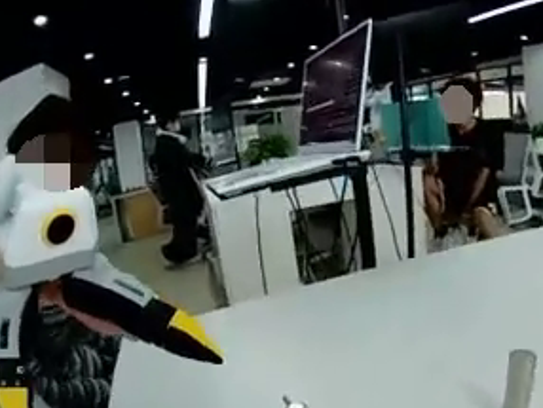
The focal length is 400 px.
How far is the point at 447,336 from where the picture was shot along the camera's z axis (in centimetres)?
36.8

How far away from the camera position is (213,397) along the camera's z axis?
344 mm

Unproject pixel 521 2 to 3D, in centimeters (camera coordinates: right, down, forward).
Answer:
(265.4, -256.9, 365.4)

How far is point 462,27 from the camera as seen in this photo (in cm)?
167.9

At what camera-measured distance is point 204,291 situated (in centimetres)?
297.7

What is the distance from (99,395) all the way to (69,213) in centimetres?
61.5

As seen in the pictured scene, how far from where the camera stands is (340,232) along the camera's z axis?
8.297 feet

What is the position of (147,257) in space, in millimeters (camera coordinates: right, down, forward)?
(-1460, 554, 4538)

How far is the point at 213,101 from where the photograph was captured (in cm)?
550.9

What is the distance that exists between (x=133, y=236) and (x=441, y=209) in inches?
169.51

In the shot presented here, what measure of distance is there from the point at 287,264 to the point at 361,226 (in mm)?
1267

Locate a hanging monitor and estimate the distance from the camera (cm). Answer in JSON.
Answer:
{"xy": [337, 78], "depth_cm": 77.6}

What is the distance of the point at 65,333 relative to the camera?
79.0cm

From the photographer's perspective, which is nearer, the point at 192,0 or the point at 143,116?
the point at 192,0

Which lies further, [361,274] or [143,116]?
[143,116]

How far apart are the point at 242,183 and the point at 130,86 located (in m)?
5.496

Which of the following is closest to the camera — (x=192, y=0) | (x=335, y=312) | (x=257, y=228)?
(x=335, y=312)

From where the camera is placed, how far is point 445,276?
0.533 metres
